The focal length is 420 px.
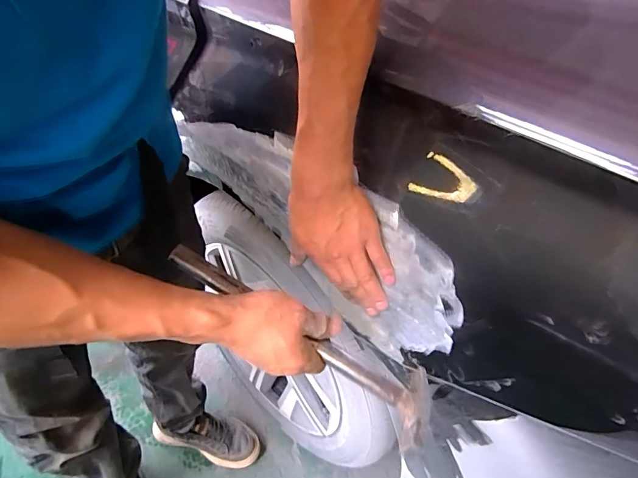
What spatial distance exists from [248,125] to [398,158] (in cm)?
22.6

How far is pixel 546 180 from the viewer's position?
343 millimetres

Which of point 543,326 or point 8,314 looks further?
point 543,326

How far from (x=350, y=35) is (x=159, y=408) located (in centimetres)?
86.8

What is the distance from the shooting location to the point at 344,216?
42.0 centimetres

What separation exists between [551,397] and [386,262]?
0.20 meters

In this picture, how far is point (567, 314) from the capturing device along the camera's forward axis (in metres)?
0.36

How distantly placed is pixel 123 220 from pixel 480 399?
438mm

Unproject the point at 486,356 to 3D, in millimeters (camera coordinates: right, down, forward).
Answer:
(173, 121, 429)

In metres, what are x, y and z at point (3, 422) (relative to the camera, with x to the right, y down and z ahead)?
(-0.421, 0.245, 0.555)

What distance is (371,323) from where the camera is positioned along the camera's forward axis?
0.52 metres

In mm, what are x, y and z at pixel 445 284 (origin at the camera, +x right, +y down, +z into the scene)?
(129, 47, 425)

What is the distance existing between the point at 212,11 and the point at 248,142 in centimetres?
16.4

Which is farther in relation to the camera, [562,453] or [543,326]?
[562,453]

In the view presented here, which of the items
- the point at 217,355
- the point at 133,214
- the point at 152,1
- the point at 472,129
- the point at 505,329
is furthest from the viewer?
the point at 217,355

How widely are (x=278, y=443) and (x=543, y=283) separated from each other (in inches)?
35.32

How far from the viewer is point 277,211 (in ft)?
1.82

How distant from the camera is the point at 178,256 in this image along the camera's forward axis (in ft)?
1.35

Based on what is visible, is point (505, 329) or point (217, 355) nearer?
point (505, 329)

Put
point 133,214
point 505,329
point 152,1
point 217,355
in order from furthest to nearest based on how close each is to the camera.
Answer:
point 217,355 > point 133,214 > point 505,329 > point 152,1

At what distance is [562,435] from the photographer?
412 mm

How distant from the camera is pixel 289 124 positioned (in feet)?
1.64

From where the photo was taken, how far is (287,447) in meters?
1.05
